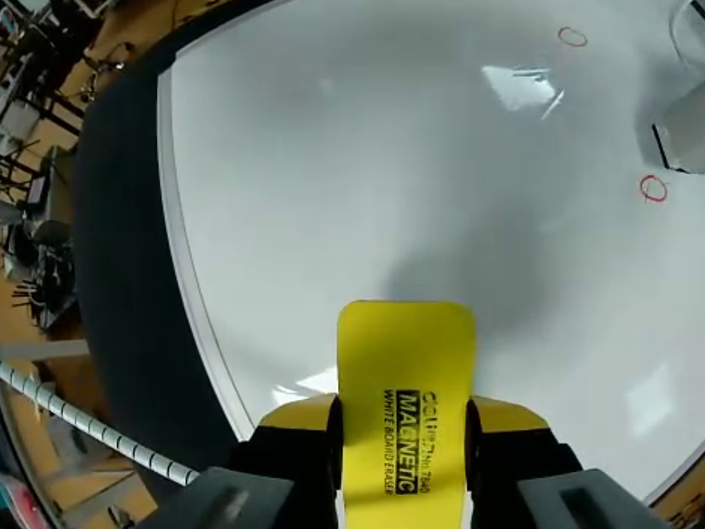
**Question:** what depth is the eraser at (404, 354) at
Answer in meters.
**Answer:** Roughly 0.099 m.

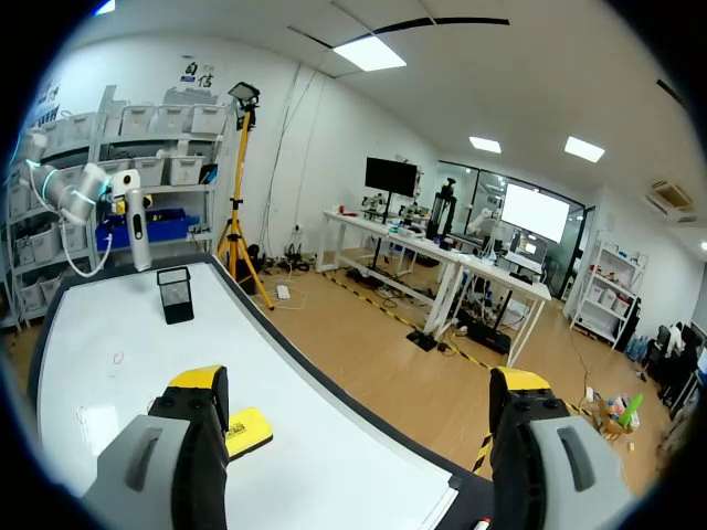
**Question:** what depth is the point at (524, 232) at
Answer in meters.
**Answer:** Roughly 1.667 m.

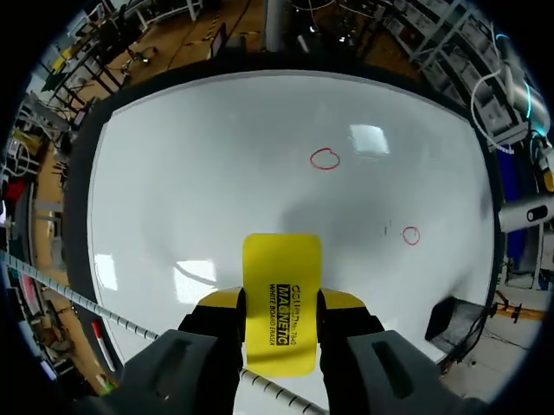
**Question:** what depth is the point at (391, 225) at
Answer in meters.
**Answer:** Roughly 0.200 m.

